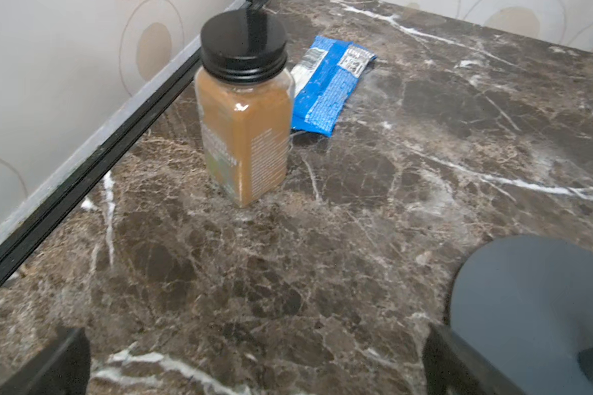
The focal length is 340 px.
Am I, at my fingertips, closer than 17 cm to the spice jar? yep
